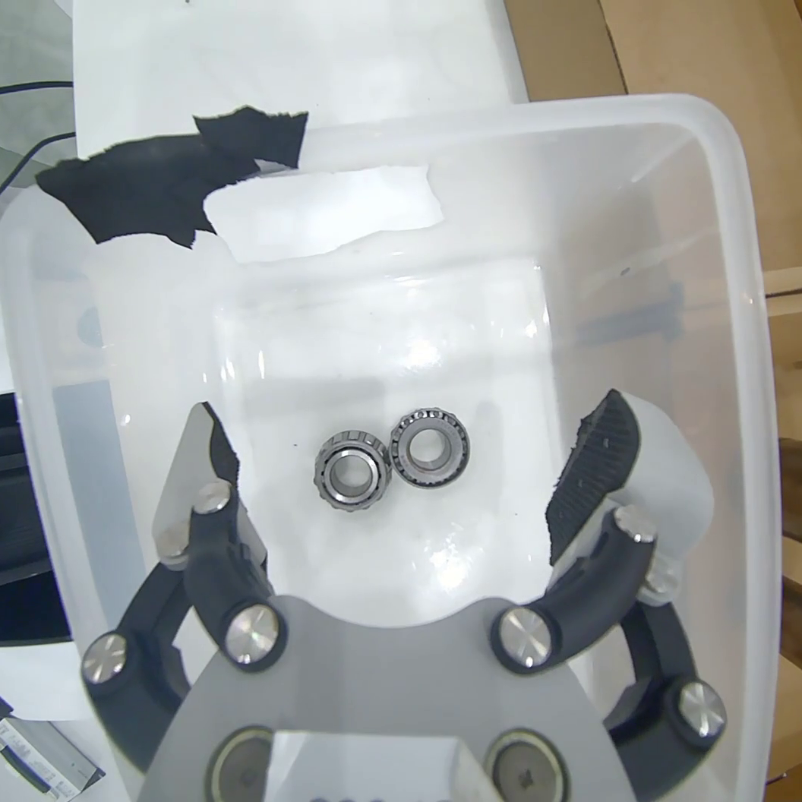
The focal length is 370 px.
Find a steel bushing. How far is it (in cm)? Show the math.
Position in the image: (352, 475)
Opposite edges: (352, 430), (352, 510)
Size in the image = 510 − 430 = 80 px
Actual size ≈ 3.7 cm
Distance from the camera = focal length × actual size ÷ size in the image = 370 × 3.7 ÷ 80 = 17.1 cm
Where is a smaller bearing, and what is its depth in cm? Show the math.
Position in the image: (443, 468)
Opposite edges: (429, 408), (429, 487)
Size in the image = 487 − 408 = 79 px
Actual size ≈ 3.7 cm
Distance from the camera = focal length × actual size ÷ size in the image = 370 × 3.7 ÷ 79 = 17.3 cm
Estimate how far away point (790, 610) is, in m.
0.164
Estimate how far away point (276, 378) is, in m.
0.181
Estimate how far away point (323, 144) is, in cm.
8.7
